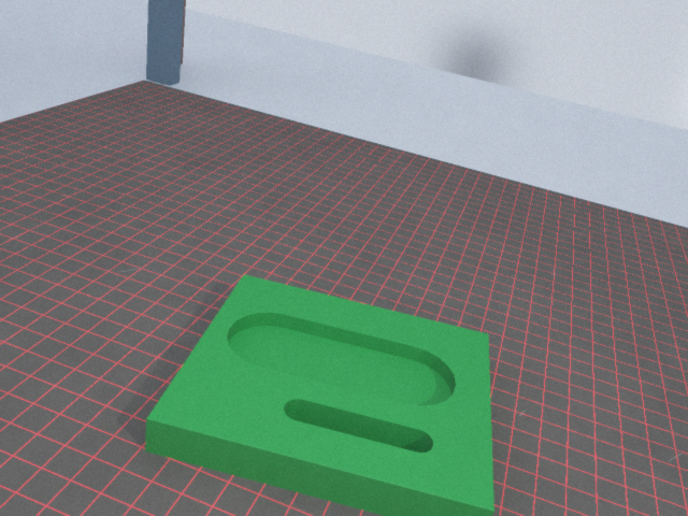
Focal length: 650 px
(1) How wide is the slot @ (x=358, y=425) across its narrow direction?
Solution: 1.6 centimeters
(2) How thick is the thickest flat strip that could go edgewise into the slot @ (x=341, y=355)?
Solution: 5.3 centimeters
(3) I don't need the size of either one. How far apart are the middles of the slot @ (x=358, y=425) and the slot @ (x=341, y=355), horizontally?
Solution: 5.4 centimeters
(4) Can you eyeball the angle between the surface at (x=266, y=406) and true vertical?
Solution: 90 degrees
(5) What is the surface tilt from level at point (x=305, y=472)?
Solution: 90 degrees
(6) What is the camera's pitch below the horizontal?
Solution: 28 degrees
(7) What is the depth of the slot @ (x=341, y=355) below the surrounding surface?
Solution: 1.0 centimeters
